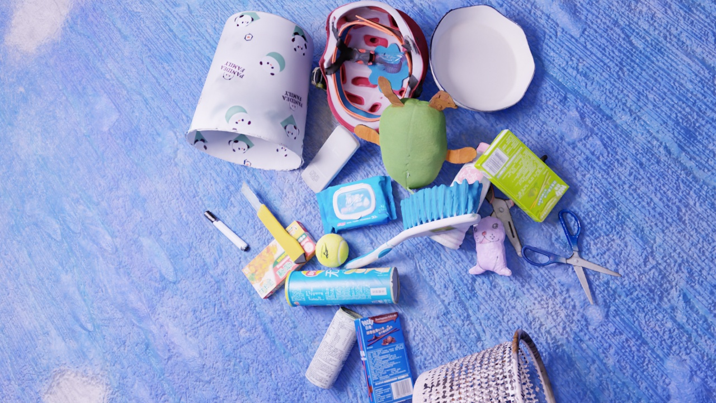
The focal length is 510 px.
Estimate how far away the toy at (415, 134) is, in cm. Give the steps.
Edges: (381, 76), (452, 163)
Actual size across the line of sight ≈ 20.1 cm
Size in the image = sqrt((452 - 381)^2 + (163 - 76)^2) = 112 px
Depth = focal length * actual size / size in the image = 510 * 20.1 / 112 = 91.5 cm
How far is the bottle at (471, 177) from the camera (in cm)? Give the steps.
Edges: (489, 144), (442, 245)
Actual size across the line of sight ≈ 20.2 cm
Size in the image = sqrt((489 - 442)^2 + (245 - 144)^2) = 111 px
Depth = focal length * actual size / size in the image = 510 * 20.2 / 111 = 92.8 cm
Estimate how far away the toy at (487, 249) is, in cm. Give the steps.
Edges: (490, 216), (490, 270)
Actual size across the line of sight ≈ 9.8 cm
Size in the image = 270 - 216 = 54 px
Depth = focal length * actual size / size in the image = 510 * 9.8 / 54 = 92.6 cm
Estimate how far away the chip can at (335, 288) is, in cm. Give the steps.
Edges: (284, 288), (399, 285)
Actual size across the line of sight ≈ 21.9 cm
Size in the image = sqrt((399 - 284)^2 + (288 - 285)^2) = 115 px
Depth = focal length * actual size / size in the image = 510 * 21.9 / 115 = 97.1 cm
